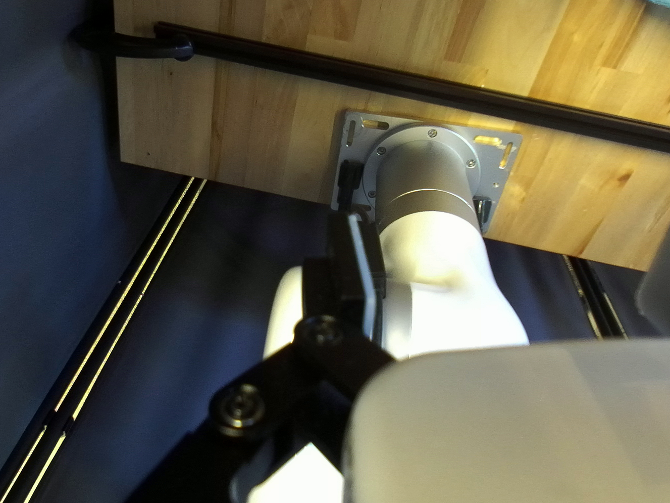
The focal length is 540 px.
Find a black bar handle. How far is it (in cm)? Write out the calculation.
Position in the image: (97, 39)
Opposite edges: (70, 35), (193, 51)
Size in pixels = √((193 − 70)² + (51 − 35)²) = 124 px
Real size ≈ 12.0 cm
Depth = focal length × real size ÷ size in pixels = 540 × 12.0 ÷ 124 = 52.3 cm
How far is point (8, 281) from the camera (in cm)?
50.3
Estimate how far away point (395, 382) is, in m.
0.075
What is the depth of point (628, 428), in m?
0.067
